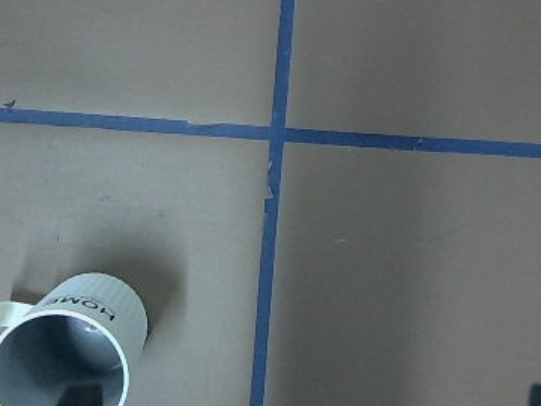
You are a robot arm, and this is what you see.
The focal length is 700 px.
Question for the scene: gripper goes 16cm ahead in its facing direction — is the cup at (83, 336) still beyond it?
Yes.

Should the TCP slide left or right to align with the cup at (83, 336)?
Left.

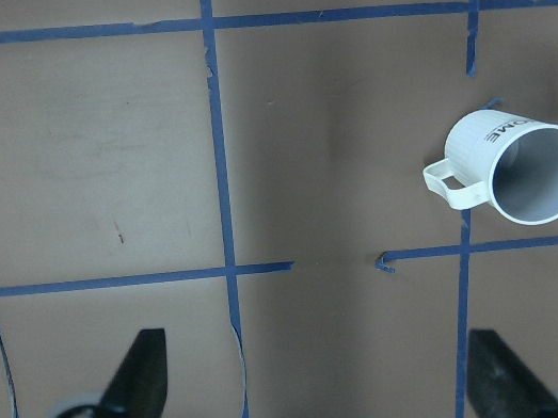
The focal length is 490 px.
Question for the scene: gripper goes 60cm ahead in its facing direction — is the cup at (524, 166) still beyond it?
No.

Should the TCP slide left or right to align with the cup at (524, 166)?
Right.

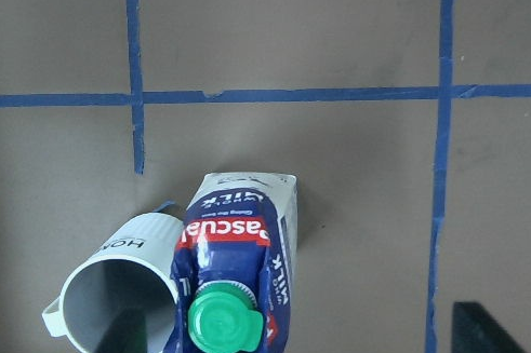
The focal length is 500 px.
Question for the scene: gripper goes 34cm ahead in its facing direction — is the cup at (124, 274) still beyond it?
No.

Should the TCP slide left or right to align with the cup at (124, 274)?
Left.

